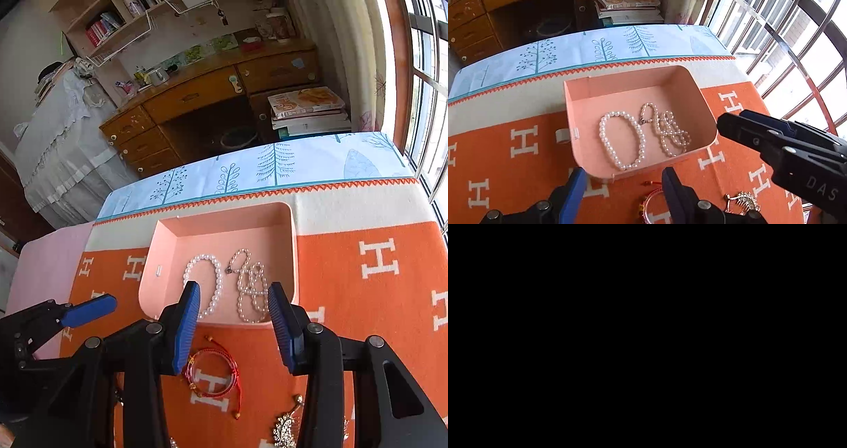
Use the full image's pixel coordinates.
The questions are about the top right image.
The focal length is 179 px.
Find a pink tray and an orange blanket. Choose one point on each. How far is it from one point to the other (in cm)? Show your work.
Pink tray: at (623, 84), depth ≈ 25.6 cm
Orange blanket: at (512, 185), depth ≈ 19.5 cm
Offset in the image plane ≈ 20.6 cm
Depth offset = 25.6 - 19.5 = 6.1 cm
Straight-line distance = √(offset in the image plane² + depth offset²) = √(20.6² + 6.1²) = 21.5 cm
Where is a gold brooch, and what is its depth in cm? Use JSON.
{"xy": [743, 200], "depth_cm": 20.3}
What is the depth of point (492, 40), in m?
0.754
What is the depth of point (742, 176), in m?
0.222
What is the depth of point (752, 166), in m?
0.230
